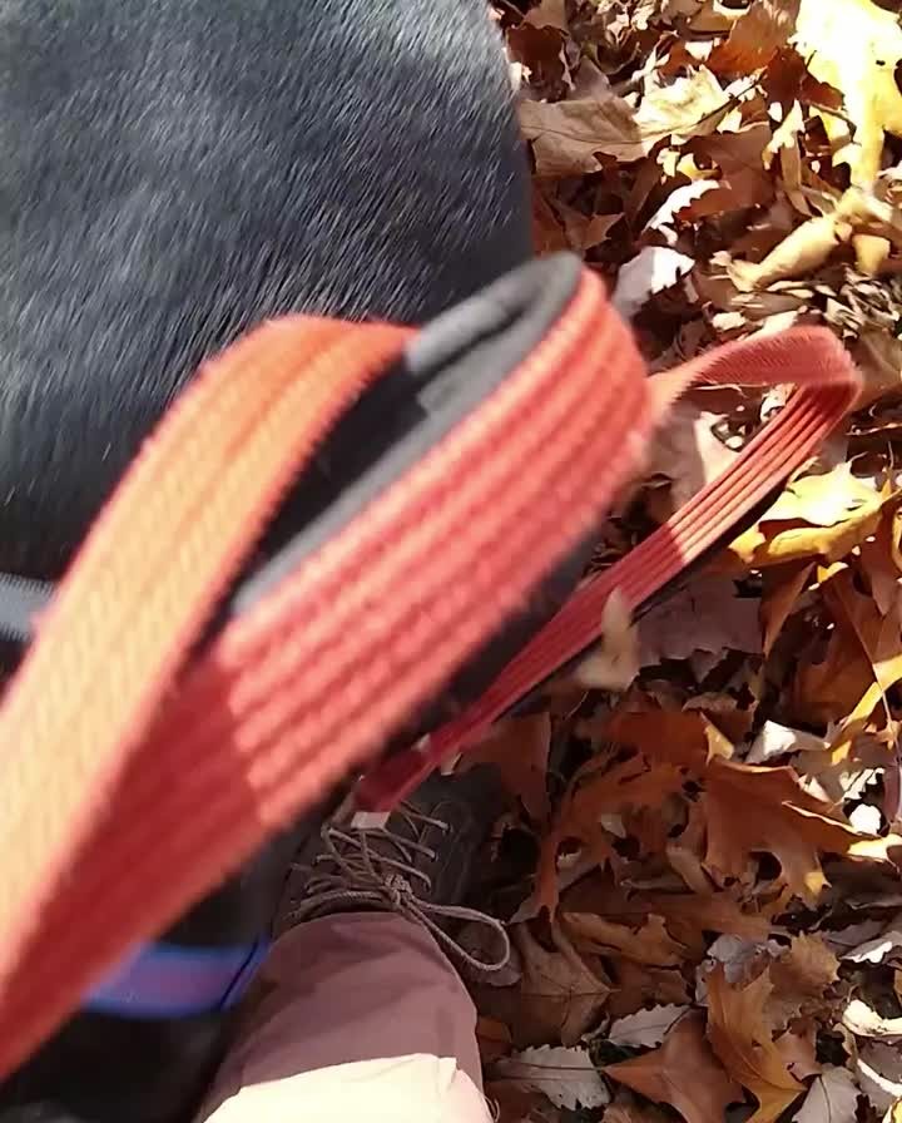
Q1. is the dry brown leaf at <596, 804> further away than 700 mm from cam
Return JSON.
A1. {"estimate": true}

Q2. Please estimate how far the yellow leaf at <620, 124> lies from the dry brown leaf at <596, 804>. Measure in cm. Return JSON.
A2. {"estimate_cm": 34.9}

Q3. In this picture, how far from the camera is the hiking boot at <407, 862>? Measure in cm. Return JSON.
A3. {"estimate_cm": 102.1}

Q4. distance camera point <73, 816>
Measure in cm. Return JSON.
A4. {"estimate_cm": 61.7}

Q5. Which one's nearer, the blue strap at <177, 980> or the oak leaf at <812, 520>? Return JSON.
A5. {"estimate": "blue strap"}

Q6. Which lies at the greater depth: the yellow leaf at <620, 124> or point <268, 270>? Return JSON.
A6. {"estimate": "yellow leaf at <620, 124>"}

